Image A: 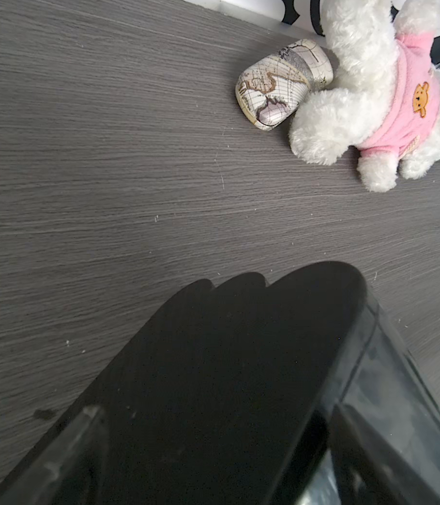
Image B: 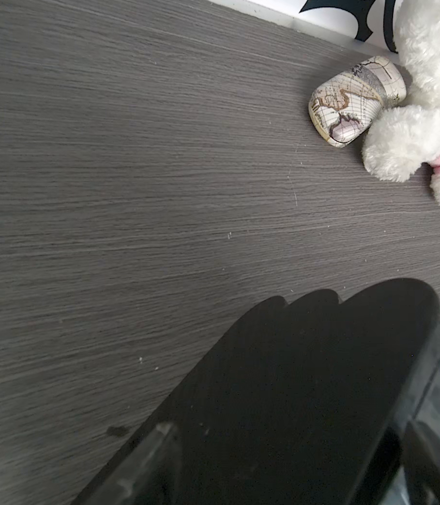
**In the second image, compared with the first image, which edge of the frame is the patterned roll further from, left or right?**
left

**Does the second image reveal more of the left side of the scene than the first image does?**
yes

